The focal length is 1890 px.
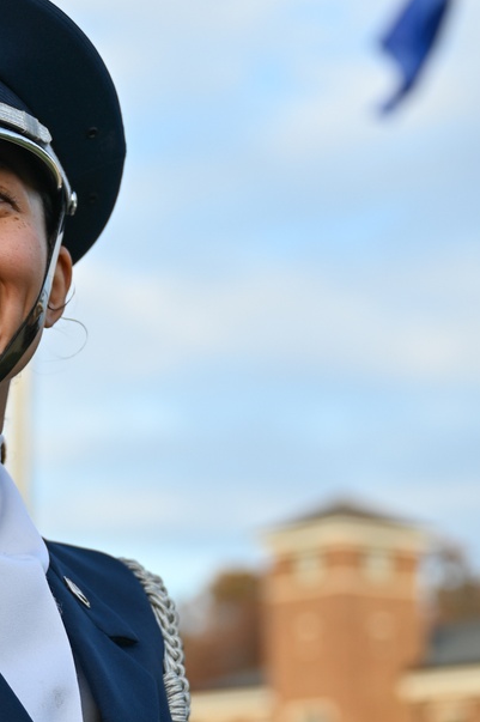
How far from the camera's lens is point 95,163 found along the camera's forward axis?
8.22 ft

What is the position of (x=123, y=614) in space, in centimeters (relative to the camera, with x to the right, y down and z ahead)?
(-15, 33, 243)

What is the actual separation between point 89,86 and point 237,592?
59.8 metres

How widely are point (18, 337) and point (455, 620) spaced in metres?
48.9

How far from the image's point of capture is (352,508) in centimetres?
4039

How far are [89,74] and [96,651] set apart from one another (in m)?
0.72

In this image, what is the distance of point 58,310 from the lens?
7.67 feet

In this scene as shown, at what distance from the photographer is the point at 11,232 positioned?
2148 mm

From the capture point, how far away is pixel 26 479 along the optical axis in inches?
354

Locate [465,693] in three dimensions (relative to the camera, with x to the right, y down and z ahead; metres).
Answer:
(4.74, 7.03, 40.14)

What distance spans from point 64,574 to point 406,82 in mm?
11533

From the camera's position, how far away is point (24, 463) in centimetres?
892

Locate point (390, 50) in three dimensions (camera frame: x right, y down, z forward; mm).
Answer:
(1080, -2232, 13756)

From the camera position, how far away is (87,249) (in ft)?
8.55

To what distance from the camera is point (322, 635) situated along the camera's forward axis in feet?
133

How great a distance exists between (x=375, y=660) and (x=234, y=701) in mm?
4498

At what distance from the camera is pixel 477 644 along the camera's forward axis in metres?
41.8
